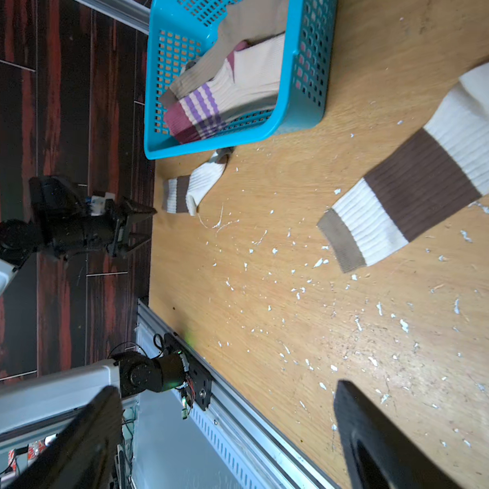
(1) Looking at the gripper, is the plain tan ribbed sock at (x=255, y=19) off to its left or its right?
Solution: right
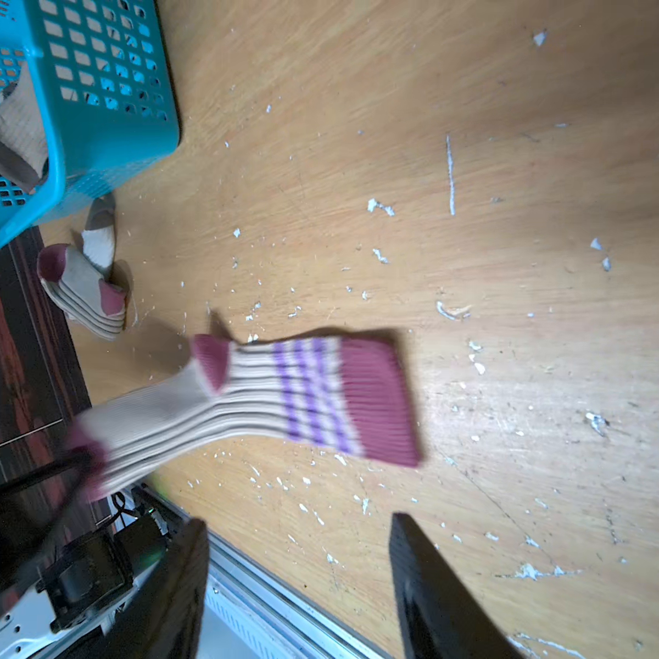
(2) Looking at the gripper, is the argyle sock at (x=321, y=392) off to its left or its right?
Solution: right
